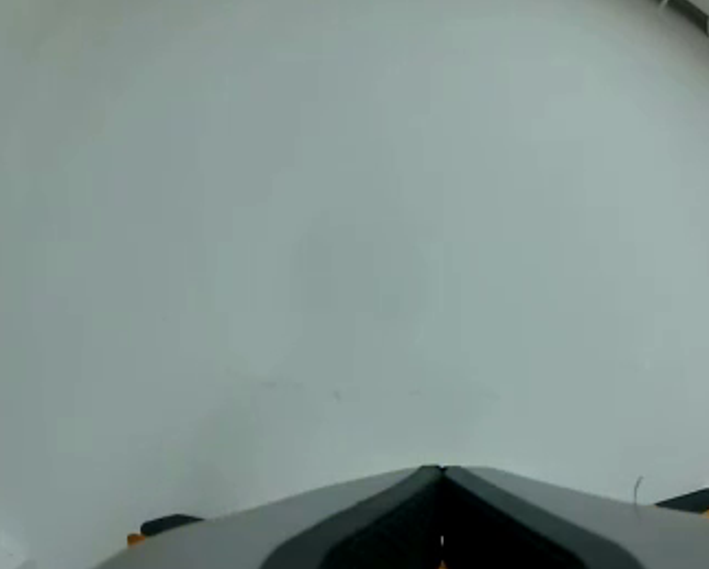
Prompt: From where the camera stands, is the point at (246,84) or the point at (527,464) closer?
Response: The point at (527,464)

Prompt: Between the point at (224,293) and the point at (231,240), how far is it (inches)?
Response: 4.0 inches

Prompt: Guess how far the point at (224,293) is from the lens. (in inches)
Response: 25.5 inches

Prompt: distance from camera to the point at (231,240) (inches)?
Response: 26.1 inches

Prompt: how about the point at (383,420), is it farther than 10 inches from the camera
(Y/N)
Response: Y

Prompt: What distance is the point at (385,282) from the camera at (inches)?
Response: 25.5 inches

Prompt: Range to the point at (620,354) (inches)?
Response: 24.1 inches

